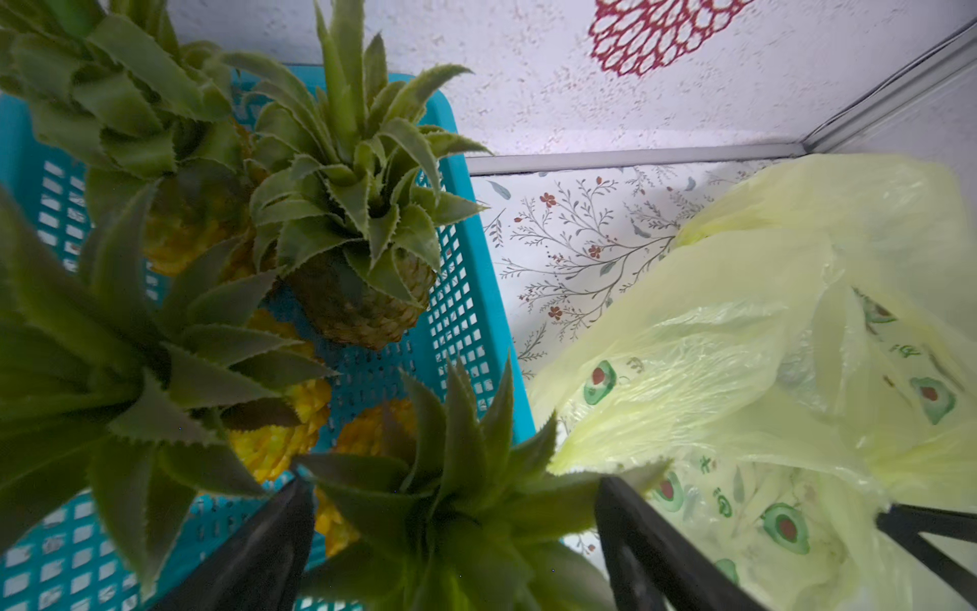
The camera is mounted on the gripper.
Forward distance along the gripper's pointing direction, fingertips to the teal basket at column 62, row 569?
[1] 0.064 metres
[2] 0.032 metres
2
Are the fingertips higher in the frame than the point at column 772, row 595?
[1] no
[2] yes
2
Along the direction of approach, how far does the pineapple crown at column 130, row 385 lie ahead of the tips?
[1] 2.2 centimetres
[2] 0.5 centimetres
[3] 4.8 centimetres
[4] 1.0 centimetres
1
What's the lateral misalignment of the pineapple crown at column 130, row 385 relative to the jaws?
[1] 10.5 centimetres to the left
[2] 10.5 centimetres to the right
1
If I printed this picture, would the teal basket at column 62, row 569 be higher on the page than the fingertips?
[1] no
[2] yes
1
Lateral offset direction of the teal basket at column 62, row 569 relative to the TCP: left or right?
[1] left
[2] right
1
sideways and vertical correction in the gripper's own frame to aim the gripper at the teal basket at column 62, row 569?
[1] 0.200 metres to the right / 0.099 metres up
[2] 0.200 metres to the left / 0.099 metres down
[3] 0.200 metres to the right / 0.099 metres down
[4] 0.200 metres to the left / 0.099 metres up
2
